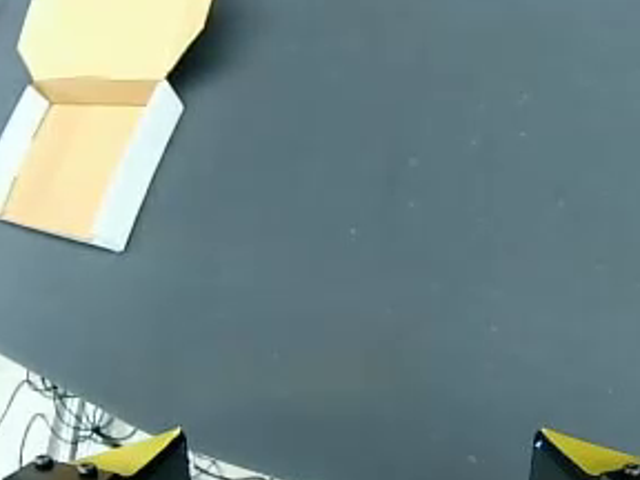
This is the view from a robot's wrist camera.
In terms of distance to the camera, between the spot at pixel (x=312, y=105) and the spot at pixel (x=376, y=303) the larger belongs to the spot at pixel (x=312, y=105).
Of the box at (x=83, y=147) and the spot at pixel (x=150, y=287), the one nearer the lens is the spot at pixel (x=150, y=287).
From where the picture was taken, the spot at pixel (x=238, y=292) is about 32.9 centimetres away.
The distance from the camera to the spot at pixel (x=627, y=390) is 24.8 centimetres.
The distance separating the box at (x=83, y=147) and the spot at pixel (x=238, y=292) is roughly 23.6 centimetres.
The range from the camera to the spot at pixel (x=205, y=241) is 34.8 centimetres.
